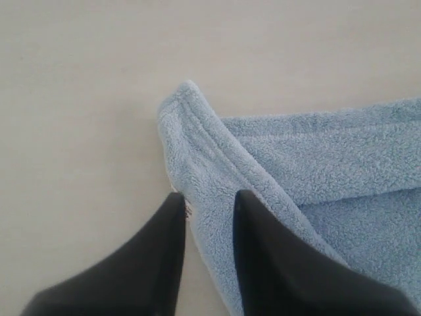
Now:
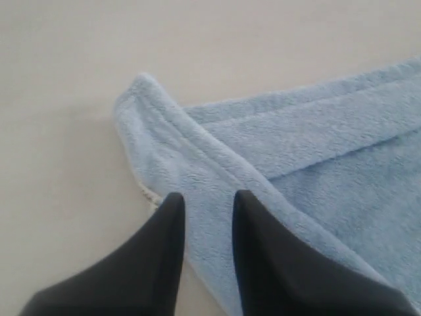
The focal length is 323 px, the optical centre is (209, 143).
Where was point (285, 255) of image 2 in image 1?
on the gripper
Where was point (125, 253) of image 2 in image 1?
on the gripper
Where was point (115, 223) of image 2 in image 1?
hidden
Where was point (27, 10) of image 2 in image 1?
out of view
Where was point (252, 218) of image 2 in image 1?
on the gripper
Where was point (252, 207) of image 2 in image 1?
on the gripper
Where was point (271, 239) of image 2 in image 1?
on the gripper
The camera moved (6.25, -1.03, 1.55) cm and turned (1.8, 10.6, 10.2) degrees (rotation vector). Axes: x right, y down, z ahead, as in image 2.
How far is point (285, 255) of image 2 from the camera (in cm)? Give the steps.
Match in image 1: it moves with the camera, so can't triangulate
Depth by eye ≈ 7.3 cm
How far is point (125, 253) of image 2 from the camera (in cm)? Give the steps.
Match in image 1: it moves with the camera, so can't triangulate
Depth by eye ≈ 7.4 cm
